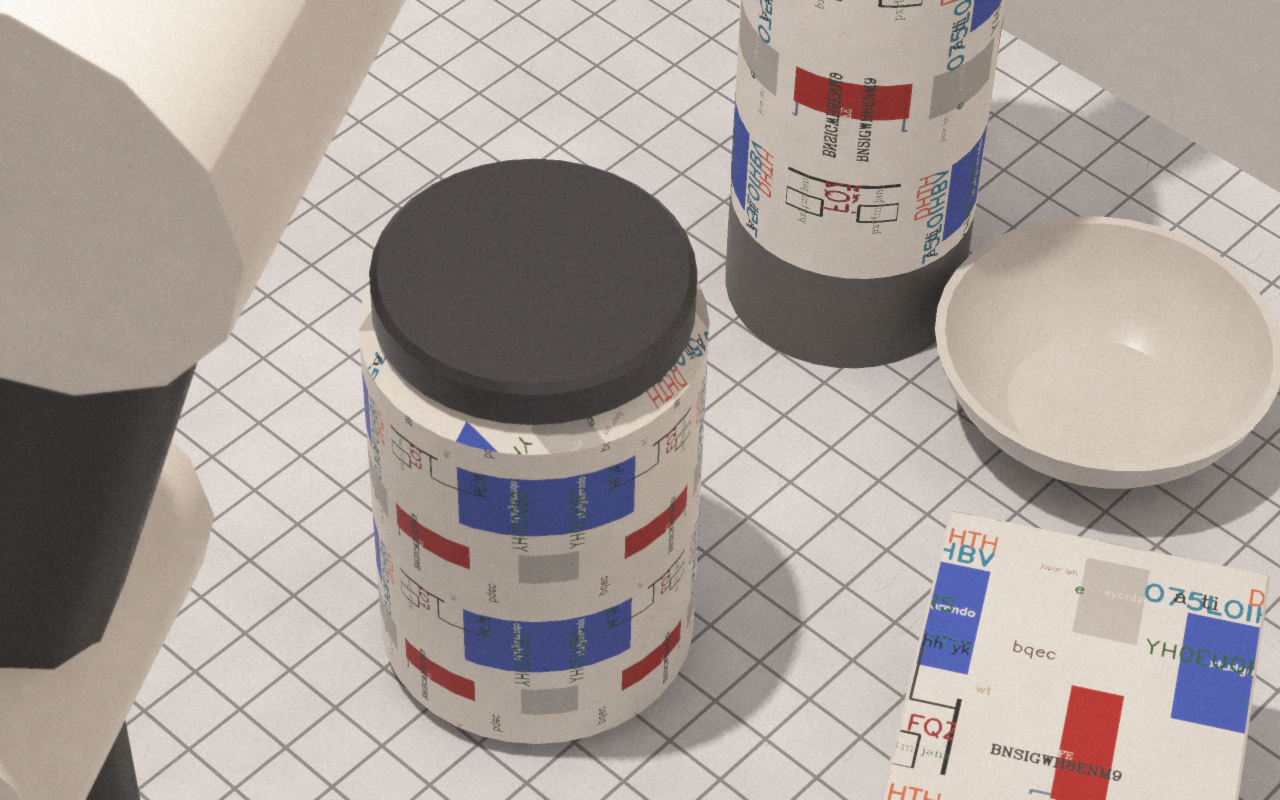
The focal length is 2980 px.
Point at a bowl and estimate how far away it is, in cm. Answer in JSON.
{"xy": [1107, 350], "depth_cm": 92.4}
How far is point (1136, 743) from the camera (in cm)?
75.0
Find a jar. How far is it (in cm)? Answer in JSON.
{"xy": [535, 446], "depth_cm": 72.8}
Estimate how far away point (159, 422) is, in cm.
53.1
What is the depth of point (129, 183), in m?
0.432
